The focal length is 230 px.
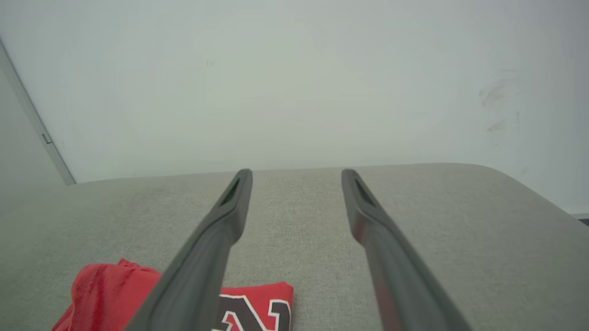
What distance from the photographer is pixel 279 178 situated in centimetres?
47.4

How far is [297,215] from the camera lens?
34.2 cm

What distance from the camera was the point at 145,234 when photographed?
340 millimetres

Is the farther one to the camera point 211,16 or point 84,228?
point 211,16

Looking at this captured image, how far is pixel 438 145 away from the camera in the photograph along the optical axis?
2.048 feet

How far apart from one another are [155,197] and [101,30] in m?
0.539

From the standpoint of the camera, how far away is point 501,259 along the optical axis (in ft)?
0.805

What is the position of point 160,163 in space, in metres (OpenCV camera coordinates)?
(-0.452, 0.000, 0.766)

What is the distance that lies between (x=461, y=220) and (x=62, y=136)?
117.5 centimetres

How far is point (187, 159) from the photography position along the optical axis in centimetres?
74.2

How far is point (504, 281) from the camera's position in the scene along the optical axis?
8.74 inches

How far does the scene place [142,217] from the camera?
1.261 ft

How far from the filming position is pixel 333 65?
0.574 meters

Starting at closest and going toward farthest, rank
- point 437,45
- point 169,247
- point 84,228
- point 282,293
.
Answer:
point 282,293, point 169,247, point 84,228, point 437,45

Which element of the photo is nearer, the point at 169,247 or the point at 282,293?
the point at 282,293

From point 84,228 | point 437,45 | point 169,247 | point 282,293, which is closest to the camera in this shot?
point 282,293

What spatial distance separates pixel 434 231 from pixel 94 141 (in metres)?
1.012

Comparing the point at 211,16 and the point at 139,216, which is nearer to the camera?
the point at 139,216

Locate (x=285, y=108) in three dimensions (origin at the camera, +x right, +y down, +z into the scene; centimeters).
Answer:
(-2.0, -15.5, 63.3)

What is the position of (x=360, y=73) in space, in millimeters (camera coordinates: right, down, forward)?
(173, -230, 574)

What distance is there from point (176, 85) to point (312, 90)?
1.286 feet

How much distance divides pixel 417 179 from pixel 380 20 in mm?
382

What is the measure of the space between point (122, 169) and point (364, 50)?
0.882 meters
